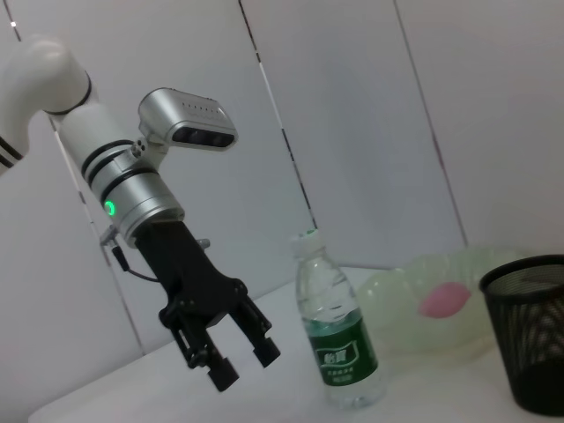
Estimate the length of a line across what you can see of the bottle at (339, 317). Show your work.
Actual span ≈ 5.7 cm
Edge pixels: (306, 329), (360, 310)
Apparent span = √((360 - 306)² + (329 - 310)²) = 57 px
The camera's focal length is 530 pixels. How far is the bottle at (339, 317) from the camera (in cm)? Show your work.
Depth = focal length × actual span / apparent span = 530 × 5.7 / 57 = 53.0 cm
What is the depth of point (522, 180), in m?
0.638
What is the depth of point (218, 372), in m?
0.424
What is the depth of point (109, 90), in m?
0.942
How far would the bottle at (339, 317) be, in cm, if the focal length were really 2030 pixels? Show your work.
Depth = focal length × actual span / apparent span = 2030 × 5.7 / 57 = 203.0 cm
